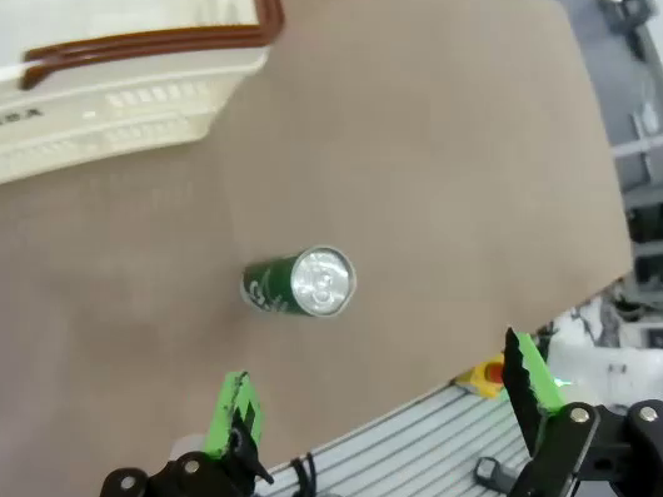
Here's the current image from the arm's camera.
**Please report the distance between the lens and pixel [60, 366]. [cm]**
around 34.5 cm

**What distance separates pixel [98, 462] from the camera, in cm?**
around 34.7 cm

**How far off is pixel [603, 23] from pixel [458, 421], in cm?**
around 360.5 cm

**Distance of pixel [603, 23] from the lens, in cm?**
around 286.1 cm

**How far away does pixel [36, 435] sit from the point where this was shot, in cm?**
around 32.4 cm

